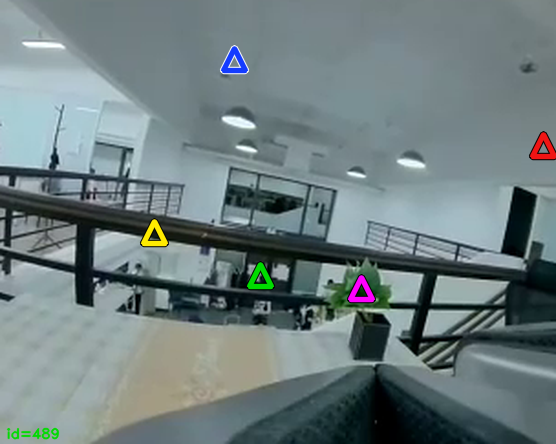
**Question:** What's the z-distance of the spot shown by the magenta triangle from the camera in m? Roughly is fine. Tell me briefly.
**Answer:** The depth is 0.6 m.

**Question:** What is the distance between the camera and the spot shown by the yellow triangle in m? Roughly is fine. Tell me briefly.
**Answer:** About 0.9 m.

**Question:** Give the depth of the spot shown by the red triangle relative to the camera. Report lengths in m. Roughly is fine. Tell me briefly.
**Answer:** Maybe 2.3 m.

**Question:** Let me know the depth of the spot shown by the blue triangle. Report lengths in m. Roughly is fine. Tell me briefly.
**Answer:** Looks like 3.7 m.

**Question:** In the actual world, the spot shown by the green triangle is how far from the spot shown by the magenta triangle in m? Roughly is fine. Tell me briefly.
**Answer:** Somewhere around 6.4 m.

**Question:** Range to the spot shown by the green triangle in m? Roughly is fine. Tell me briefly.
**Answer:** Estimated at 6.9 m.

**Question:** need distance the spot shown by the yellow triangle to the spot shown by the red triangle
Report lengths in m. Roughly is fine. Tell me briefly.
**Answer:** Straight line: 4.0 m.

